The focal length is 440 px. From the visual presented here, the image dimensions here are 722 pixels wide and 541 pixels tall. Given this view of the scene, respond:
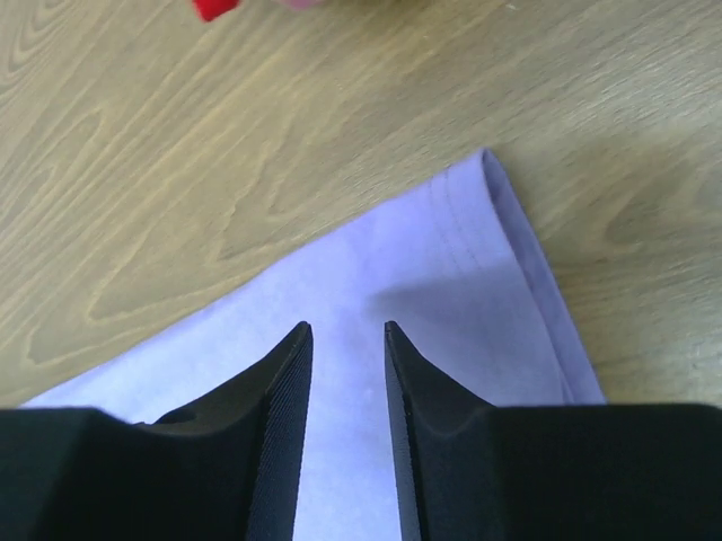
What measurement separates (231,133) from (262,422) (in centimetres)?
15.7

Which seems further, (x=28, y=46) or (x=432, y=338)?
(x=28, y=46)

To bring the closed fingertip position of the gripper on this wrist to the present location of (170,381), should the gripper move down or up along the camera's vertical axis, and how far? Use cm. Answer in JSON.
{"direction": "down", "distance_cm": 4.1}

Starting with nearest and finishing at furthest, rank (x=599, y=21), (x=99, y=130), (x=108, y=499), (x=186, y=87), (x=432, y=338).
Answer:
(x=108, y=499) → (x=599, y=21) → (x=432, y=338) → (x=186, y=87) → (x=99, y=130)

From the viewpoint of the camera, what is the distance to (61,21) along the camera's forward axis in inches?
9.82

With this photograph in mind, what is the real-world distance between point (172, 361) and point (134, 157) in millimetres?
112

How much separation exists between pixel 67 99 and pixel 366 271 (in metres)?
0.225

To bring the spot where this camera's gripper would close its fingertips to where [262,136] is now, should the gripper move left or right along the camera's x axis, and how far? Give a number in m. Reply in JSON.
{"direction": "left", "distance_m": 0.038}

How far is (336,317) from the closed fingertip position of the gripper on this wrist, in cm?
3.3

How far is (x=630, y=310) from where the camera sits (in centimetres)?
13.1

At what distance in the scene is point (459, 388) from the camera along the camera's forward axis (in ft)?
0.296

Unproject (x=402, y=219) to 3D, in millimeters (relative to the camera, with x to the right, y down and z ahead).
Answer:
(13, -19, 154)

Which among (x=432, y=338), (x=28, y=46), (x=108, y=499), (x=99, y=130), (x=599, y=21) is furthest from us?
(x=28, y=46)

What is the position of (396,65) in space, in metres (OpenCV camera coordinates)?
(0.011, -0.073, 0.155)

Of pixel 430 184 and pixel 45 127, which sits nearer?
pixel 430 184

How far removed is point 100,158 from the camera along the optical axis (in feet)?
0.826

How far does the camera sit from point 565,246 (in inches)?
5.39

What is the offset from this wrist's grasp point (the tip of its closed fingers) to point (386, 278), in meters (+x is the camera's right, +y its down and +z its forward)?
(0.014, -0.017, 0.013)

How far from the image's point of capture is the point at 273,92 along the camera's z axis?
7.22 inches

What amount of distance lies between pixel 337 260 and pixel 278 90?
7.6 centimetres

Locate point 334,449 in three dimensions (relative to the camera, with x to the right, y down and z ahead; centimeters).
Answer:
(-1.3, 7.9, 19.8)

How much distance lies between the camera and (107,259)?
0.265 metres

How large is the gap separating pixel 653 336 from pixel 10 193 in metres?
0.394

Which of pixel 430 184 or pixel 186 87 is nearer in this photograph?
pixel 430 184

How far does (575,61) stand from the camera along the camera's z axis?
0.127m

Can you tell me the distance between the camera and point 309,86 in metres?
0.174

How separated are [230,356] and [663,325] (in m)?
0.179
